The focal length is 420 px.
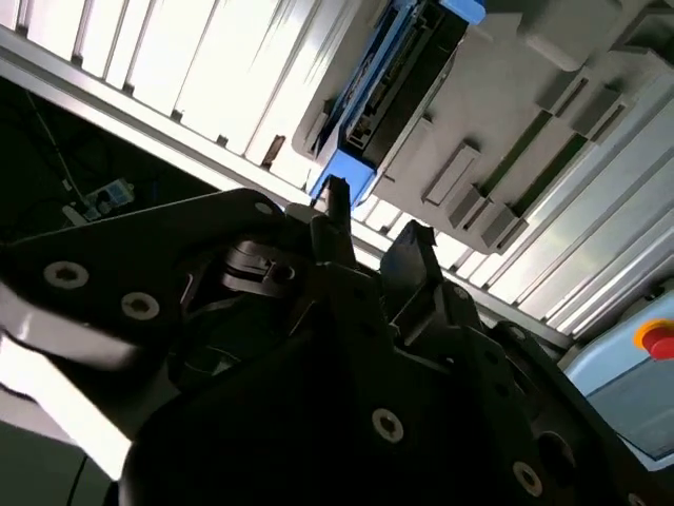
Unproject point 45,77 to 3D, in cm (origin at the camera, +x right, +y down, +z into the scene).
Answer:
(-22.3, -13.4, 31.7)

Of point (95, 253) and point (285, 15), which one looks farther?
point (285, 15)

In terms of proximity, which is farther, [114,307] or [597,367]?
[597,367]

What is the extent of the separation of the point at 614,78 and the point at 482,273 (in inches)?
7.42

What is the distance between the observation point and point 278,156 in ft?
1.136

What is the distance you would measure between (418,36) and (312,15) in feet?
0.536

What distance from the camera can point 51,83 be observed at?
0.319 metres

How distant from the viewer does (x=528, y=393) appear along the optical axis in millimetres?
104

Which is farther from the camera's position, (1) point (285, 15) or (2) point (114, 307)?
(1) point (285, 15)

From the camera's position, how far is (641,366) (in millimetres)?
410

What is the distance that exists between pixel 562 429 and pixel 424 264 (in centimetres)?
5.4

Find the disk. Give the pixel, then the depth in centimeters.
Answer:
(395, 79), 16.9 centimeters

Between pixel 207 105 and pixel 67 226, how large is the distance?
1216 mm

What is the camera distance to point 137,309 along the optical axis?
0.068 m

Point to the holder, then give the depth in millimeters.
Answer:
[495, 117], 319 millimeters

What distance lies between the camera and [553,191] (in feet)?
1.161

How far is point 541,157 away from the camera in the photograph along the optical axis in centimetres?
33.2

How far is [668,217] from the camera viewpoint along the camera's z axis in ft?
1.203

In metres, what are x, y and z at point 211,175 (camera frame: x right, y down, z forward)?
(-0.106, -0.064, 0.354)
